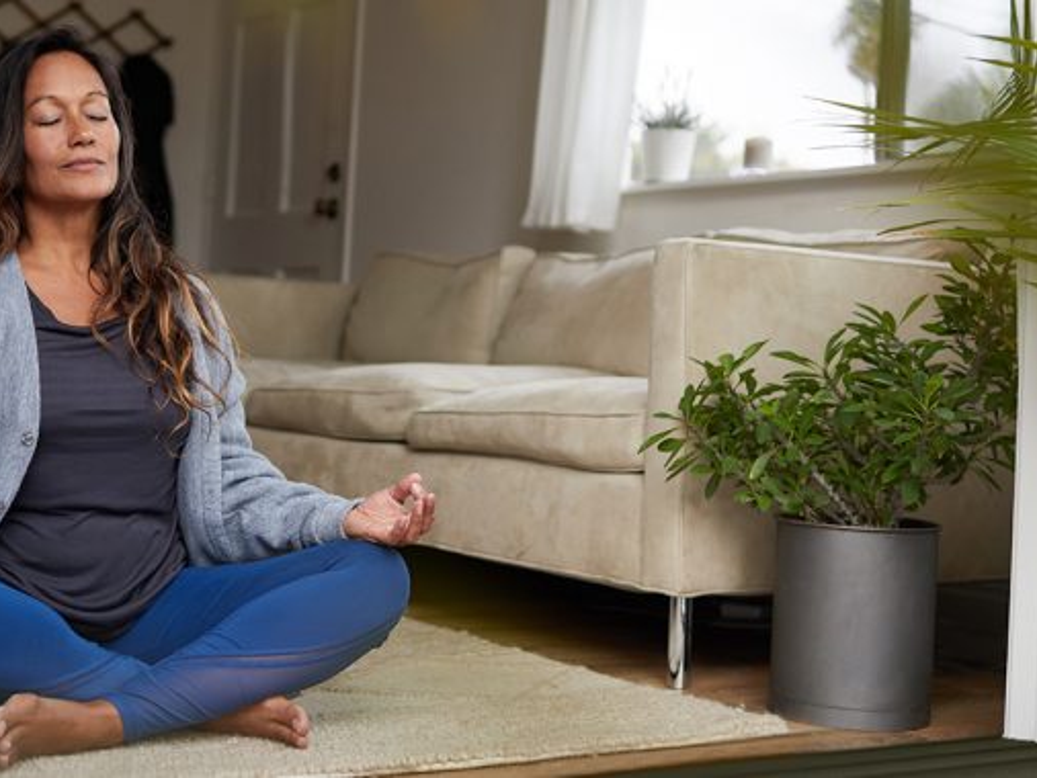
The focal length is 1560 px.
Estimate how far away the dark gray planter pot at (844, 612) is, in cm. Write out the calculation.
Edges: (854, 526), (854, 730)
Physical size ≈ 28.4 cm
Size in pixels = 730 - 526 = 204 px
Distance from the camera = focal length × physical size / size in pixels = 1560 × 28.4 / 204 = 217.2 cm
